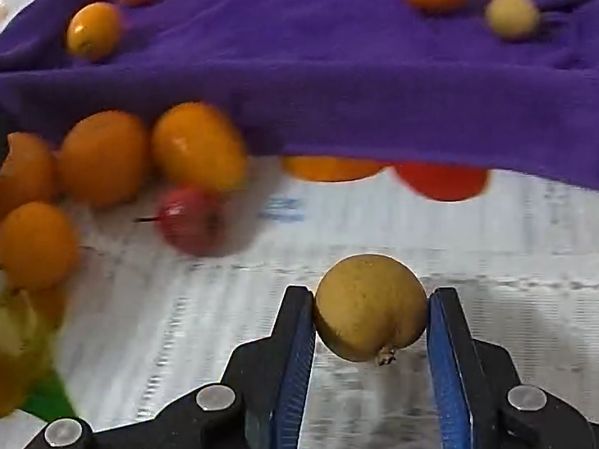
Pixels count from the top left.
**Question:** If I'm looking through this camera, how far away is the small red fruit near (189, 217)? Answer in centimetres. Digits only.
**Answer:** 15.6

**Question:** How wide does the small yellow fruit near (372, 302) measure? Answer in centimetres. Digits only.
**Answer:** 2.6

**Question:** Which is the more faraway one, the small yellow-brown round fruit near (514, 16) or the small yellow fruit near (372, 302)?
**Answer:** small yellow-brown round fruit

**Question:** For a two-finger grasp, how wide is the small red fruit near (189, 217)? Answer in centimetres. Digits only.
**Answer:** 2.4

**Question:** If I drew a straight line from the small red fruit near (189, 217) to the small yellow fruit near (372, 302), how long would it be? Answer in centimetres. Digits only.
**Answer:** 7.5

